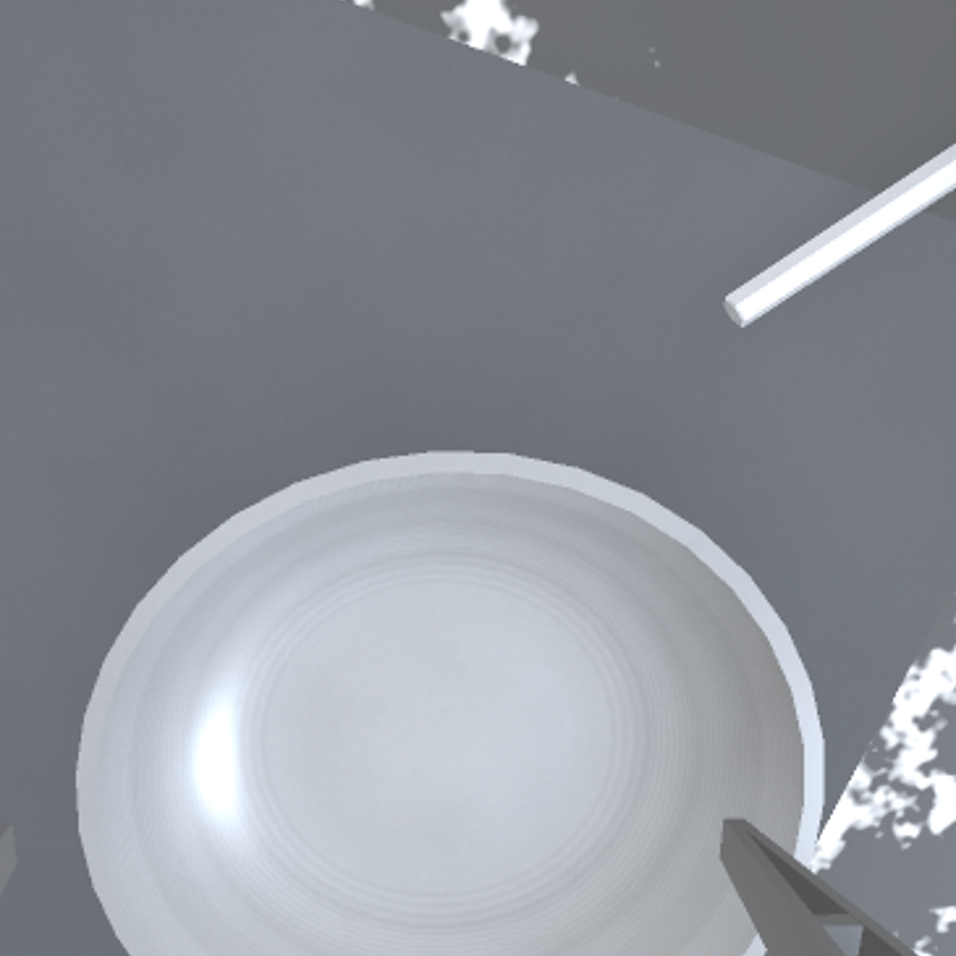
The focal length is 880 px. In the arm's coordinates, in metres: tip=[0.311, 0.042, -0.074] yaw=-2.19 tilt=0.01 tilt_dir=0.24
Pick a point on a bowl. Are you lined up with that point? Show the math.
Bowl: pixel (446, 745)
Going straight down, the gripper lands at: (367, 748)
Gap right in the picture ~ 0.014 m
Gap up in the picture ~ 0.000 m
Picture right, in the arm's axes = (cos(yaw), sin(yaw)) = (cos(-2.19), sin(-2.19)) = (-0.580, -0.814)
Picture up, in the arm's axes = (-sin(yaw), cos(yaw)) = (0.814, -0.580)
Move = gap right * picture right + gap up * picture up = 0.014 * (-0.580, -0.814) + 0.000 * (0.814, -0.580) = (-0.008, -0.011) m
New position = tip + move = (0.311, 0.042) + (-0.008, -0.011) = (0.303, 0.031) m
Distance to move = sqrt((-0.008)**2 + (-0.011)**2) = 0.014 m
Lined up (within 0.02 m)? 0.014 < 0.02, so yes
